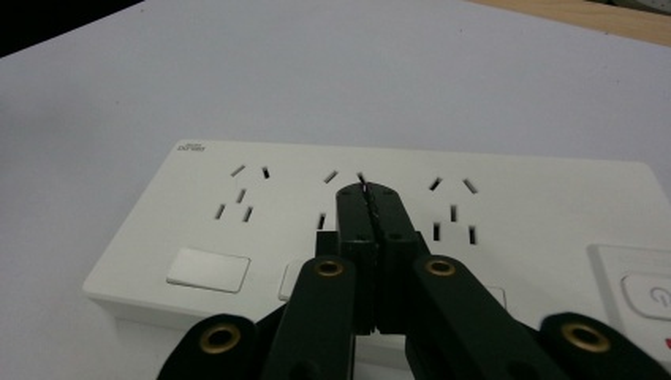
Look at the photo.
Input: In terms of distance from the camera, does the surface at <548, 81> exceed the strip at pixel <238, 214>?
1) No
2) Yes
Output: 2) Yes
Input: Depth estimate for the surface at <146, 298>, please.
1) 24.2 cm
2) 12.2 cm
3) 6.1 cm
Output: 2) 12.2 cm
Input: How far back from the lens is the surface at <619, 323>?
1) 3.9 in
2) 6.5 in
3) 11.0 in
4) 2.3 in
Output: 1) 3.9 in
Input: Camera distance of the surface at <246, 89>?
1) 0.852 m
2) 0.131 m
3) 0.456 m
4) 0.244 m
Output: 4) 0.244 m
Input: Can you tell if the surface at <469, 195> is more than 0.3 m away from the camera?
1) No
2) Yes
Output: 1) No
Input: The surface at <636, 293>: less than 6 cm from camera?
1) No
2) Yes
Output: 1) No
